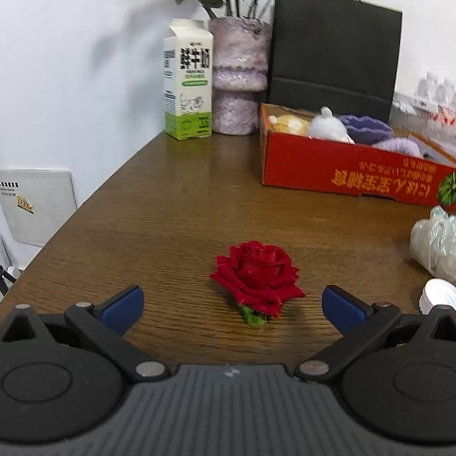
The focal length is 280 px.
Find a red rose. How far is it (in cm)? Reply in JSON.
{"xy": [258, 274], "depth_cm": 16.9}
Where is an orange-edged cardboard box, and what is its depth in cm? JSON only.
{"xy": [293, 162], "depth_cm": 32.7}
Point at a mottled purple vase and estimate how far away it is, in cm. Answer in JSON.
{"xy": [241, 40], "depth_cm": 44.2}
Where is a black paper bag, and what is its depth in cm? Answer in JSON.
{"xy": [335, 49], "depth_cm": 44.3}
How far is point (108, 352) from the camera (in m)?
0.06
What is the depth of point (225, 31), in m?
0.44
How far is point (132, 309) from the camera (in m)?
0.12
